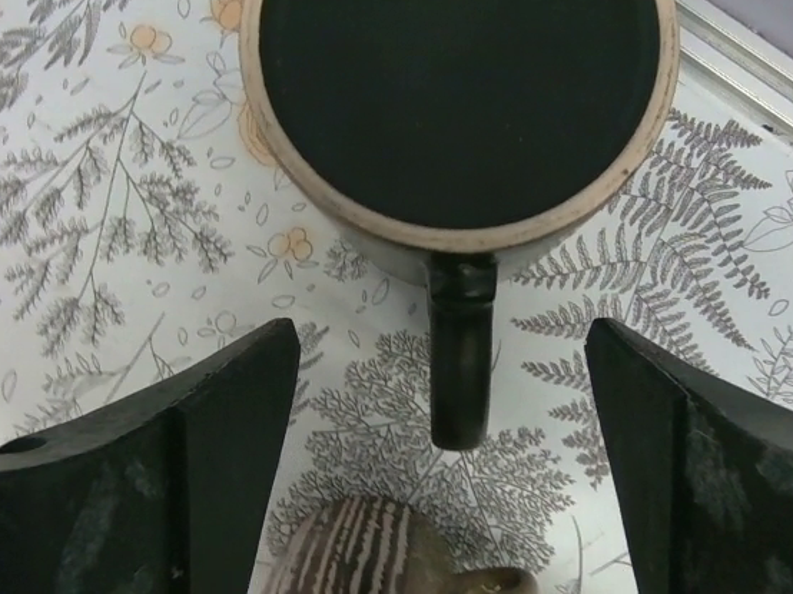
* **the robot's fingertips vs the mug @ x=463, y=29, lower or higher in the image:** Lower.
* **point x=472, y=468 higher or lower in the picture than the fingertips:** Lower.
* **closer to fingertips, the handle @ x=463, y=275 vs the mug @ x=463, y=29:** The handle.
